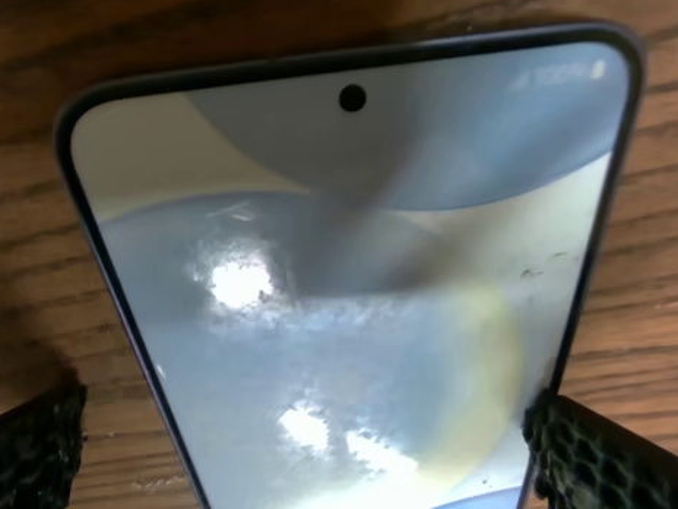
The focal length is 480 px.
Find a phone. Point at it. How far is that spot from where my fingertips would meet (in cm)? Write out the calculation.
Where the fingertips would meet: at (306, 415), depth ≈ 9.5 cm
Phone: at (344, 201), depth ≈ 7.1 cm
Ahead = object depth - fingertip depth = 7.1 - 9.5 = -2.4 cm
Right of the fingertips ≈ 0.6 cm
Down from the fingertips ≈ -4.0 cm
Total distance = √(ahead² + right² + down²) = √((-2.4)² + 0.6² + (-4.0)²) = 4.7 cm
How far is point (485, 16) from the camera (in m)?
0.06
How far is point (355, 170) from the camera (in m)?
0.07
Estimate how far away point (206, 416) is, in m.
0.09
